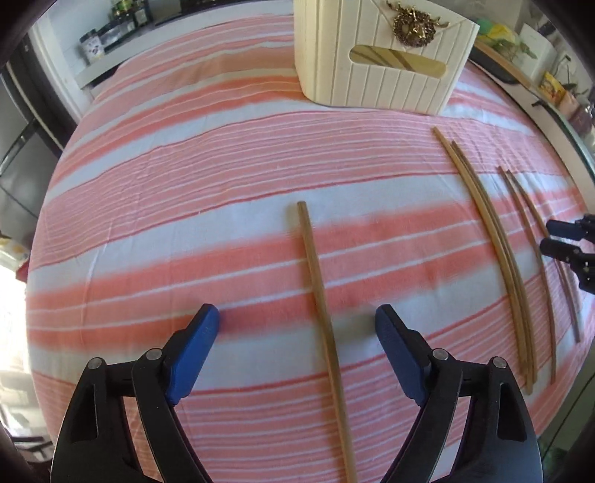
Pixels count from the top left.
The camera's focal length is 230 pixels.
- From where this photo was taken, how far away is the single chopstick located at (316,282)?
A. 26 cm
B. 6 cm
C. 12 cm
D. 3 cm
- C
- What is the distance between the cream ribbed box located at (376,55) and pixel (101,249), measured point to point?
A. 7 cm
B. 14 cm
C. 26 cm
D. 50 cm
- C
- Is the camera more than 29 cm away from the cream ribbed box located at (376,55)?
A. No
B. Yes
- A
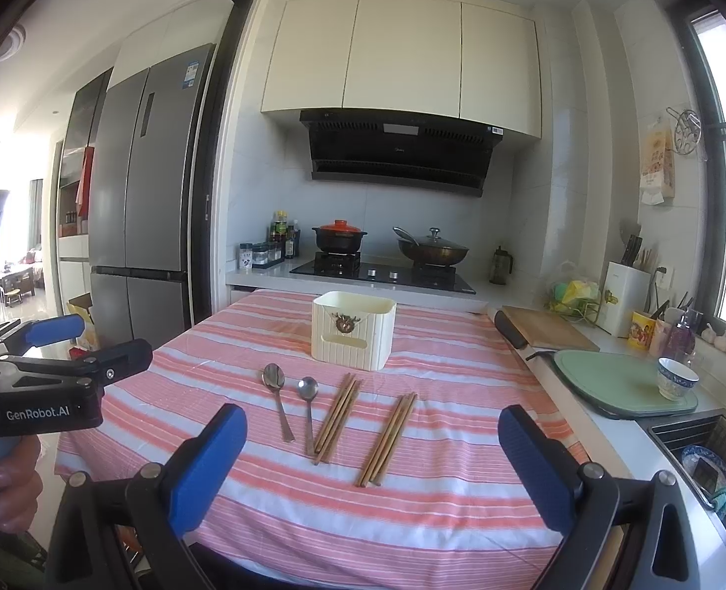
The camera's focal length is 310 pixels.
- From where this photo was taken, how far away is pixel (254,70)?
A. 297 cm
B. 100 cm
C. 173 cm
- B
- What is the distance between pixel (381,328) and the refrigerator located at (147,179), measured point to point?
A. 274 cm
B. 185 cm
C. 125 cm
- C
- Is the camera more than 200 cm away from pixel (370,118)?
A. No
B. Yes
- A
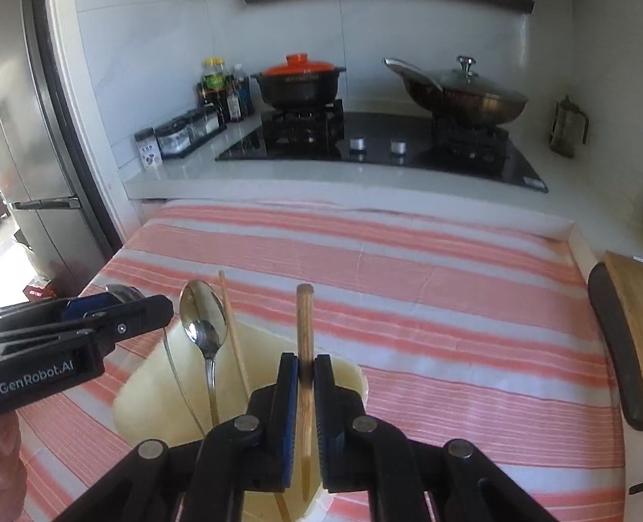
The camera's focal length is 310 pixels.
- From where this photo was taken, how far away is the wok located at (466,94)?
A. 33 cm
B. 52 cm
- B
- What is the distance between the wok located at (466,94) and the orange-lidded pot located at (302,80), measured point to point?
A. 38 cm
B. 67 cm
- A
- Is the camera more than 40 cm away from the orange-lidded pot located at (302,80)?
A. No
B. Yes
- B
